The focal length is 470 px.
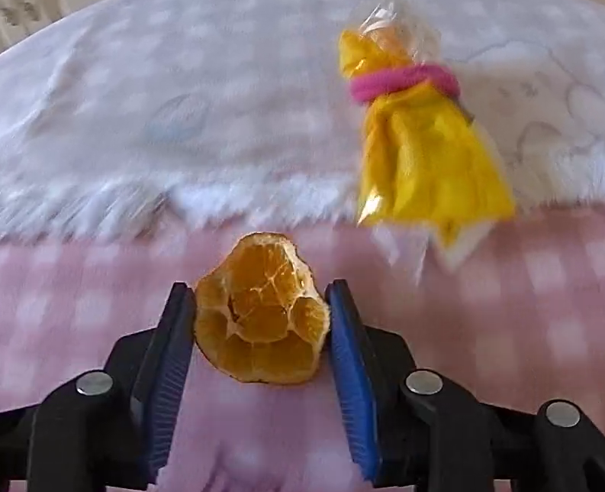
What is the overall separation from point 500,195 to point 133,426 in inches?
4.40

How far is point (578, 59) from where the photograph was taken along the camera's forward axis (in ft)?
0.597

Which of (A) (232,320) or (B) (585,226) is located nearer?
(A) (232,320)

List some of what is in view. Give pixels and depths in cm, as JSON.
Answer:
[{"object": "paler peel", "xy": [262, 331], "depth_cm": 11.8}]

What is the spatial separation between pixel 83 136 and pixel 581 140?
7.94 inches

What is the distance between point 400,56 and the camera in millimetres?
145

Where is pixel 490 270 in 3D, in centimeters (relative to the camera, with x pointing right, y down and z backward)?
(5.7, 0.9, -13.6)

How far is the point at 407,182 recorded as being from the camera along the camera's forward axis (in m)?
0.131

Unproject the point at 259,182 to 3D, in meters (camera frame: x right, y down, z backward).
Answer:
(-0.015, -0.021, -0.157)

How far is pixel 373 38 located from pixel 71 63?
0.159m

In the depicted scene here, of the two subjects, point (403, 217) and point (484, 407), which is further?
point (403, 217)

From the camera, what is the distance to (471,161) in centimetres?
12.9

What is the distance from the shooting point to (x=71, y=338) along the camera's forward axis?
0.133m

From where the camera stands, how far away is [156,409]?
0.079 metres

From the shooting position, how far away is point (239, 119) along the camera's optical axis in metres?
0.176

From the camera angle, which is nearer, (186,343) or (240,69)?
(186,343)

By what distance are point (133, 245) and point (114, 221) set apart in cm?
1.3

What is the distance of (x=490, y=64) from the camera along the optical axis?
182 millimetres
